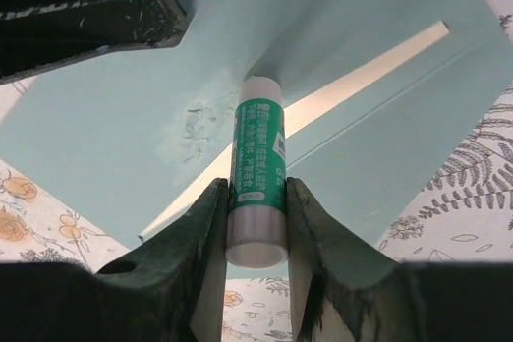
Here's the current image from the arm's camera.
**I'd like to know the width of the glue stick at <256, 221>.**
around 1.8 cm

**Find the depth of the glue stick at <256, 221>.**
around 12.6 cm

